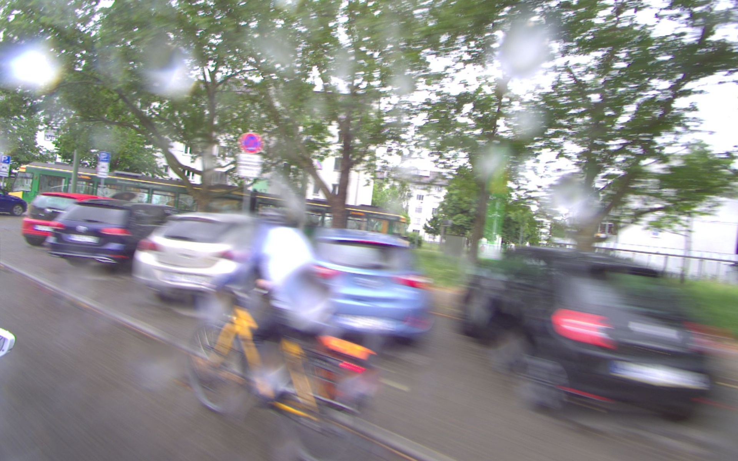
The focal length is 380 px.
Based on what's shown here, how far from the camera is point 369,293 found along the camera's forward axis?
4.55 metres

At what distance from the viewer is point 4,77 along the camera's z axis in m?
15.0

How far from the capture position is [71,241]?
7.29 meters

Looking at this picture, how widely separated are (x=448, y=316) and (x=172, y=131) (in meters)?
24.8

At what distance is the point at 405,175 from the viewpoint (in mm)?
20443

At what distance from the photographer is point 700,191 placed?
14.1m

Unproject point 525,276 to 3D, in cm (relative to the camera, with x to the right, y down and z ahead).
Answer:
(187, 41, 457)

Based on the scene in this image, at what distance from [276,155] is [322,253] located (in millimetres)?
21530

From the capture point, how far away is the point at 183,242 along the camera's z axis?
5.59 metres

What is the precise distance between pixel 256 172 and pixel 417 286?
7980 millimetres

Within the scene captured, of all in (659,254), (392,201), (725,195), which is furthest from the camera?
(392,201)

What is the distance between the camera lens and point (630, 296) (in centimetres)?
373

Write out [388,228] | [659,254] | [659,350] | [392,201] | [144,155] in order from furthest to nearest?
[392,201]
[659,254]
[144,155]
[388,228]
[659,350]

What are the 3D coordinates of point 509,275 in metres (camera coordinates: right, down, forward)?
(1.74, 0.42, 4.75)

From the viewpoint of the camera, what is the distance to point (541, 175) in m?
21.9

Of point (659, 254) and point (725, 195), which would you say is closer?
point (725, 195)

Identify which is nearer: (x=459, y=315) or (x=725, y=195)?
(x=459, y=315)

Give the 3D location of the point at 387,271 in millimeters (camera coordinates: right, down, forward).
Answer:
(209, 357, 4659)

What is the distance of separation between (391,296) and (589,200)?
10005 millimetres

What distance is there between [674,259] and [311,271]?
48652 millimetres

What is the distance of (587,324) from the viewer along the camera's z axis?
3.40 metres

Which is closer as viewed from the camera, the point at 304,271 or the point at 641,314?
the point at 304,271

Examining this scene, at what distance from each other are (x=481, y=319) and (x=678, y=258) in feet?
166
